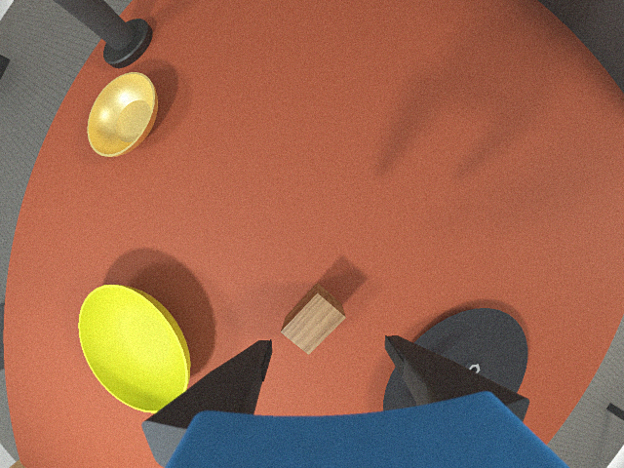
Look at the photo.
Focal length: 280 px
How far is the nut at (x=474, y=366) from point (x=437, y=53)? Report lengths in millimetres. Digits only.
435
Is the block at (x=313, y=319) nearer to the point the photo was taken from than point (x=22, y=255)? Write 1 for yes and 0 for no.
1
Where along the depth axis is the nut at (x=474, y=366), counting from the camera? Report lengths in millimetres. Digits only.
310
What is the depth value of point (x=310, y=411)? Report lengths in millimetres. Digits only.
330
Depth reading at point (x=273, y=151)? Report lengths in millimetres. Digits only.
320
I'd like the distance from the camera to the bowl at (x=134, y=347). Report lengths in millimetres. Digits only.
327
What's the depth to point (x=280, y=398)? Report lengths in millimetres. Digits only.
330
